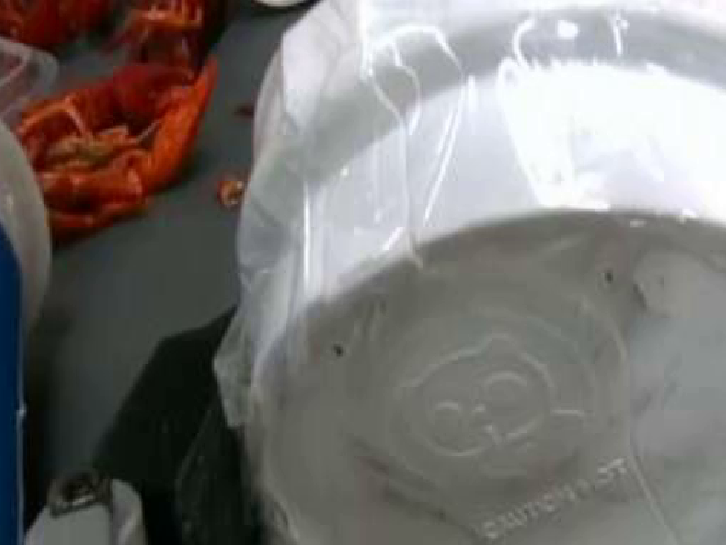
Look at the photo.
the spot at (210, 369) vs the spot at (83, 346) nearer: The spot at (210, 369)
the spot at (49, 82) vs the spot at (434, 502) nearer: The spot at (434, 502)
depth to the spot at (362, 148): 3.3 inches
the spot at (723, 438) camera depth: 3.5 inches
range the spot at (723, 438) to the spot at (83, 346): 6.9 inches
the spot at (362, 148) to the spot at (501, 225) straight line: 0.8 inches
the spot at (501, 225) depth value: 2.9 inches
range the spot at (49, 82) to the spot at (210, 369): 8.2 inches
